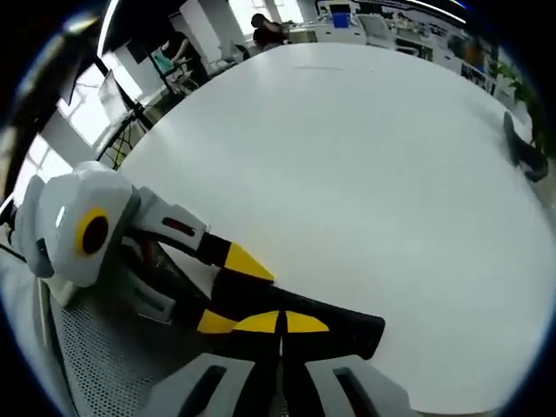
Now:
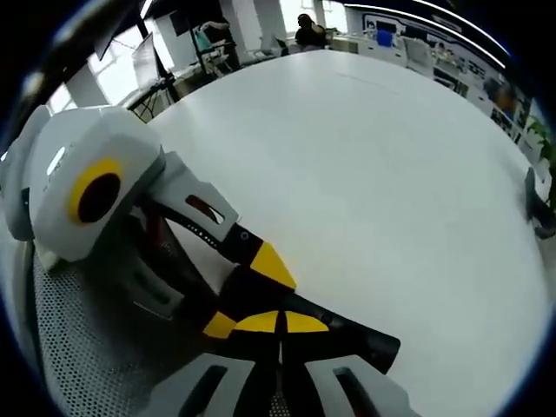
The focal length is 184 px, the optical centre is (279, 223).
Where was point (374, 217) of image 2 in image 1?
[345, 197]
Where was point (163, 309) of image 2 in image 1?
[161, 315]
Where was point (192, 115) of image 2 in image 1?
[165, 139]
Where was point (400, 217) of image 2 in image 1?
[372, 191]
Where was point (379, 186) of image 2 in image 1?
[346, 166]
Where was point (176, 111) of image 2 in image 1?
[150, 139]
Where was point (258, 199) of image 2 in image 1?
[233, 205]
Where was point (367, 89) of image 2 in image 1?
[326, 75]
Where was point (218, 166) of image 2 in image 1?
[195, 183]
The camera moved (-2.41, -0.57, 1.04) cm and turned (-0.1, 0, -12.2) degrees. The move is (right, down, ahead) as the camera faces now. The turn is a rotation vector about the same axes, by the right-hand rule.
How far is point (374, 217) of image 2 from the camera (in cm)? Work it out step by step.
Match in image 1: (345, 197)
Lens distortion: too large to triangulate
Estimated depth ≈ 16.4 cm
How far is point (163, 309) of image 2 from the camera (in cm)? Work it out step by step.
Match in image 1: (161, 315)
Lens distortion: too large to triangulate
Estimated depth ≈ 8.9 cm
